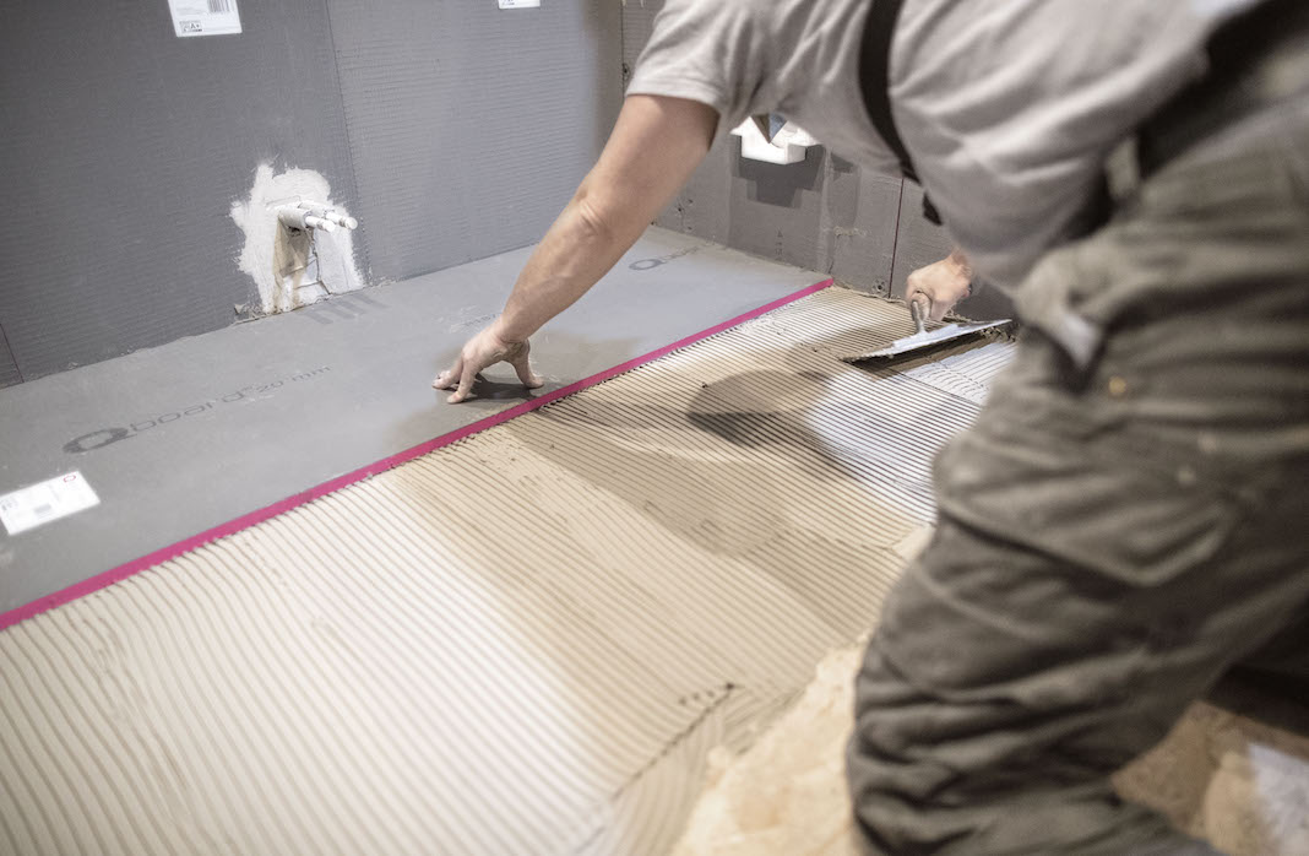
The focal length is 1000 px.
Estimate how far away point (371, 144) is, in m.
1.701
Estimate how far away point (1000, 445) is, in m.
0.730
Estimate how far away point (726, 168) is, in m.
1.968
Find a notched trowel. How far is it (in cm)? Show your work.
Pixel: (925, 336)
Endpoints: (842, 357), (1008, 318)
Size in pixels = √((1008 − 842)² + (357 − 318)²) = 171 px
Real size ≈ 26.0 cm
Distance from the camera = focal length × real size ÷ size in pixels = 1000 × 26.0 ÷ 171 = 152.0 cm
